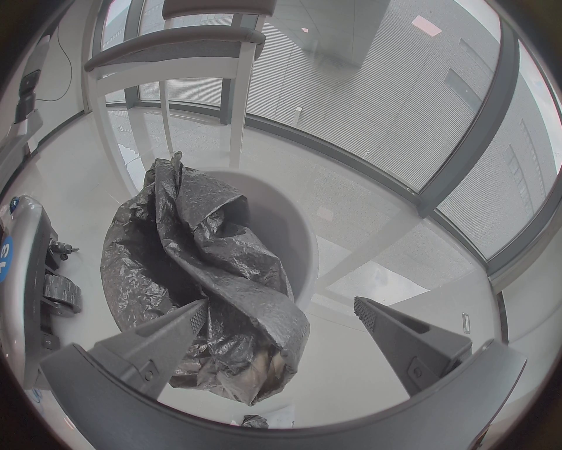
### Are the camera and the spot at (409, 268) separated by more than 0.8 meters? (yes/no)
No.

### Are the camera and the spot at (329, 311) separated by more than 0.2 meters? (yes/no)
Yes.

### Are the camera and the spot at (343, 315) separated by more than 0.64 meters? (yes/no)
No.

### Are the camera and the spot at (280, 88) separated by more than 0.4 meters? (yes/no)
Yes.

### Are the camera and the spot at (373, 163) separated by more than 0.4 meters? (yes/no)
Yes.

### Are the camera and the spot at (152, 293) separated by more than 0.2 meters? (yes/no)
No.

